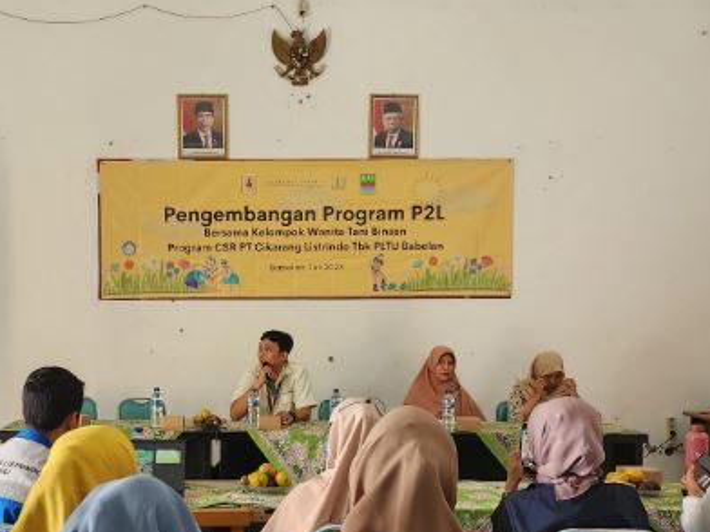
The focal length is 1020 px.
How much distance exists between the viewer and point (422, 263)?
7065mm

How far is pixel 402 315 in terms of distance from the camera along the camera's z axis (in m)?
7.05

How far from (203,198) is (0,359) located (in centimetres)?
177

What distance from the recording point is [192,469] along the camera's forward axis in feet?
18.3

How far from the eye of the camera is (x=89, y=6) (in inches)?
271

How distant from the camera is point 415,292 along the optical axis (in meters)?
7.06

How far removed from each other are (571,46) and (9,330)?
14.1 feet

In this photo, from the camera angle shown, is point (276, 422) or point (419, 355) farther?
point (419, 355)

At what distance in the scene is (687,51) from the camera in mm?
7304

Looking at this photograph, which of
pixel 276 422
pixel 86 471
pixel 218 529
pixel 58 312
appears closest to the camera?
pixel 86 471

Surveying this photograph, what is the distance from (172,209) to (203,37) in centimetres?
118

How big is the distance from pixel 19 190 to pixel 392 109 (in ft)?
8.53

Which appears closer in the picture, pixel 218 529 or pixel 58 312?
pixel 218 529

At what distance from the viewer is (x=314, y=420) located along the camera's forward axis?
20.9 ft

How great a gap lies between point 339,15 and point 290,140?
905 millimetres

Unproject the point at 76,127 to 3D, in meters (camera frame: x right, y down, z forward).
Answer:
(-1.89, -0.94, 6.85)

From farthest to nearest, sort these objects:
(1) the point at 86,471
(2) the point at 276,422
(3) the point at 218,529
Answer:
1. (2) the point at 276,422
2. (3) the point at 218,529
3. (1) the point at 86,471

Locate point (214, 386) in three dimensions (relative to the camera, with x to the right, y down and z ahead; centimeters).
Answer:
(-96, 83, 691)

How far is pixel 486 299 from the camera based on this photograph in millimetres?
7107

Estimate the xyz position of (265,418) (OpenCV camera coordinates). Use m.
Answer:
(-0.52, 0.89, 5.83)

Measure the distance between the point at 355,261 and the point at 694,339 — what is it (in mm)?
2414

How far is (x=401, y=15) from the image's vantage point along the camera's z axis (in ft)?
23.3

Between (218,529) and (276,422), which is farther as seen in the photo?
(276,422)
